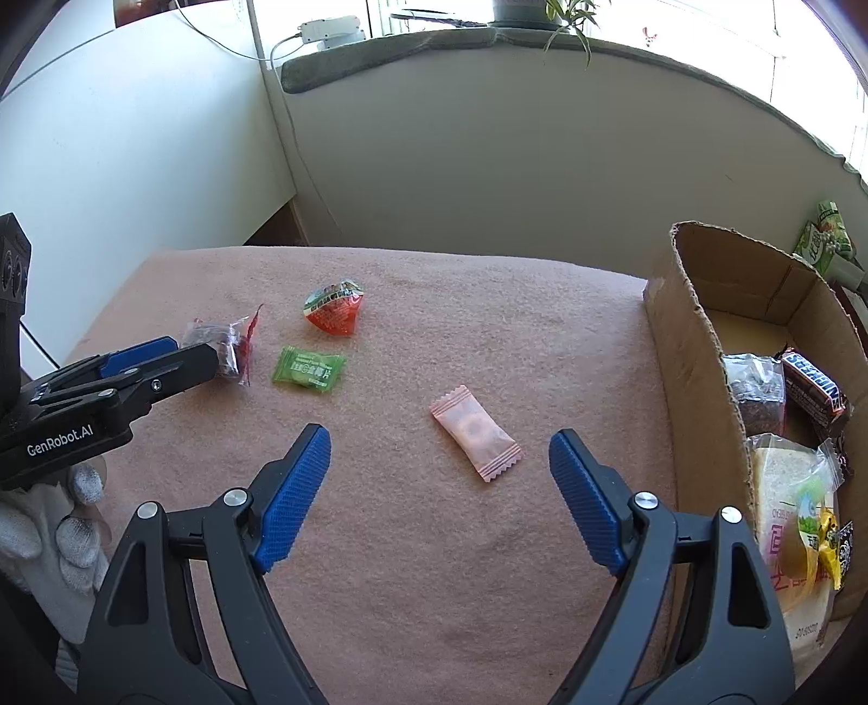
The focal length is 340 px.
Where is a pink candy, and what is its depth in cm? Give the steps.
Position in the image: (476, 440)
Edge pixels: (459, 445), (492, 418)
Apparent size = √((492 - 459)² + (445 - 418)²) = 43 px
True size ≈ 2.0 cm
Depth = focal length × true size / apparent size = 340 × 2.0 / 43 = 15.8 cm
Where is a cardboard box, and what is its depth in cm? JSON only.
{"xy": [688, 347], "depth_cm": 11.8}
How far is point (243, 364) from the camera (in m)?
0.176
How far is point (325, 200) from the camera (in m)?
0.676
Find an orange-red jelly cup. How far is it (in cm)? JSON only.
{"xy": [331, 311], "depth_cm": 19.8}
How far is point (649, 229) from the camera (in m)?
0.532
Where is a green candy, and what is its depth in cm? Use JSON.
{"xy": [307, 369], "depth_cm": 18.3}
